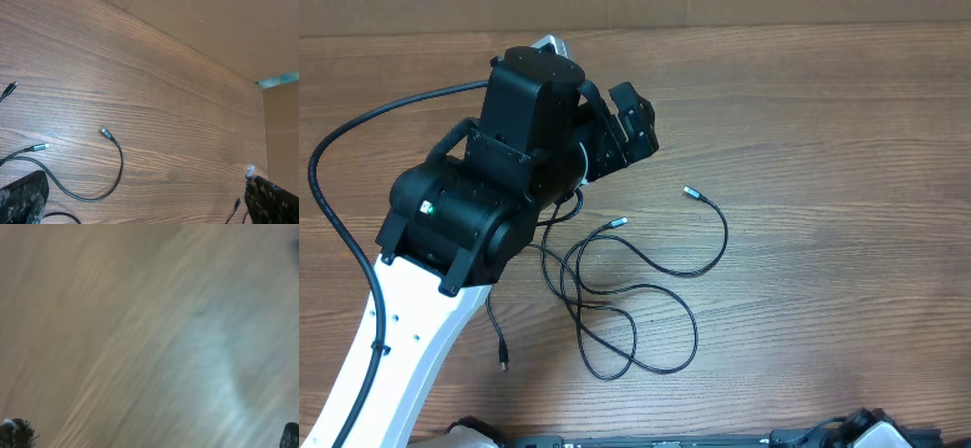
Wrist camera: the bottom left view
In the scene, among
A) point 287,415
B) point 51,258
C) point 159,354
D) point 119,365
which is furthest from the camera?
point 51,258

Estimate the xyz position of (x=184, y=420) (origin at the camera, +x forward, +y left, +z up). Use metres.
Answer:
(0.264, -0.037, -0.089)

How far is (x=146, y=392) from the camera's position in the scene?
0.29 meters

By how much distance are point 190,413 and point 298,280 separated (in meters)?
0.16

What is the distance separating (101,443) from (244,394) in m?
0.19

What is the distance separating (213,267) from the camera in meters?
0.26

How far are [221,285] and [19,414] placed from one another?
0.36 meters

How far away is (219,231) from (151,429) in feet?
0.74

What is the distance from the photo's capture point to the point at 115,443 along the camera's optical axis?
306 millimetres

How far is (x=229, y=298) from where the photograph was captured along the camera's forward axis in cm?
24.8

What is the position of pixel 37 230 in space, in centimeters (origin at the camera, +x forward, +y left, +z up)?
(39.7, 17.2, 16.2)

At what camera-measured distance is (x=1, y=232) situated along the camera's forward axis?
1.457 feet

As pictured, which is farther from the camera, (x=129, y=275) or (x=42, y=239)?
(x=42, y=239)

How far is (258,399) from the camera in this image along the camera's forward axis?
229mm

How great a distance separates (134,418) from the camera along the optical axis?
0.966 ft

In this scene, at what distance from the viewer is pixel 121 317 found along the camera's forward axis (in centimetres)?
31.0

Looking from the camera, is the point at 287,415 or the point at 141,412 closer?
the point at 287,415

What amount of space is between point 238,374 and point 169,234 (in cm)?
16.9

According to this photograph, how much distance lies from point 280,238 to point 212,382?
15.0 cm

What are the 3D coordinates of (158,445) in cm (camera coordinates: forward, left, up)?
(27.7, -1.1, -12.1)

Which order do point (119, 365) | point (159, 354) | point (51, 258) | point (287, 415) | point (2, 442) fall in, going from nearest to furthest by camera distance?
point (2, 442) → point (287, 415) → point (159, 354) → point (119, 365) → point (51, 258)

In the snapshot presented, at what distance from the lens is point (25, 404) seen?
391 millimetres

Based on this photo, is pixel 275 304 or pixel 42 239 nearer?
pixel 275 304
